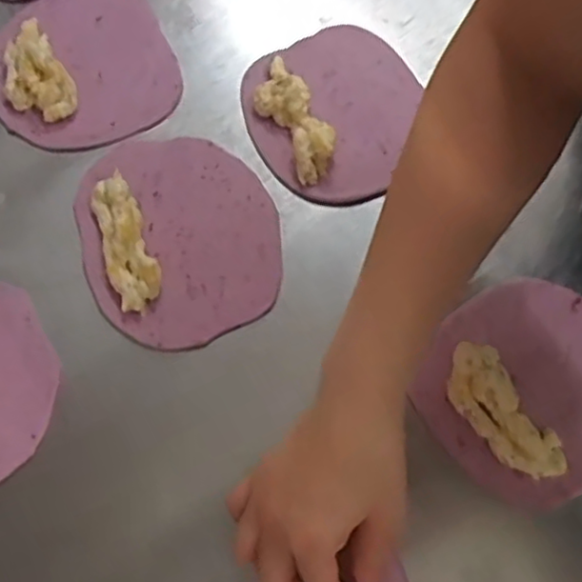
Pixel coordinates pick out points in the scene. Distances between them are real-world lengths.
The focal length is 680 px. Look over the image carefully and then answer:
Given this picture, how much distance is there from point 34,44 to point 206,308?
0.246 metres

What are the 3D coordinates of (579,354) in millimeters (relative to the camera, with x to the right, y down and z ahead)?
(198, 45, 463)

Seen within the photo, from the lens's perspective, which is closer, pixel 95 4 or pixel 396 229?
pixel 396 229

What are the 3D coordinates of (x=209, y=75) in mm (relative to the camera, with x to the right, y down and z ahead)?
(-64, -167, 544)

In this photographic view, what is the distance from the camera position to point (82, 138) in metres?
0.518

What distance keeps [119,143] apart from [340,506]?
0.326 m

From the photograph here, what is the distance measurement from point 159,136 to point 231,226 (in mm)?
97

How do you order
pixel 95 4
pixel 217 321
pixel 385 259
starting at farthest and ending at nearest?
1. pixel 95 4
2. pixel 217 321
3. pixel 385 259

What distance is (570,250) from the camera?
1.592 ft

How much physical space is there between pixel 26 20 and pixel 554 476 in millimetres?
516

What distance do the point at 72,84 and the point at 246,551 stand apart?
14.24 inches

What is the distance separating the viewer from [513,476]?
0.427 meters

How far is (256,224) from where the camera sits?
19.40 inches

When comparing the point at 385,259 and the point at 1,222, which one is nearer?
the point at 385,259

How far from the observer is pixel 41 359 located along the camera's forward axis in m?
0.449

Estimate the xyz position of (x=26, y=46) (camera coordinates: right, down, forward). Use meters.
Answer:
(-0.200, -0.183, 0.524)

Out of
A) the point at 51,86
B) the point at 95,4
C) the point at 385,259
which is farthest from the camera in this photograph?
the point at 95,4

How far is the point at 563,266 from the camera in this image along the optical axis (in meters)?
0.486

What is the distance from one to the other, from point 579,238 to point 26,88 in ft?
1.378

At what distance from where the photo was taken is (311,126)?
511mm

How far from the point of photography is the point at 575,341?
1.533 feet

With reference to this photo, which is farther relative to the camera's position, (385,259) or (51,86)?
(51,86)

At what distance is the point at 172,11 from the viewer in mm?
568
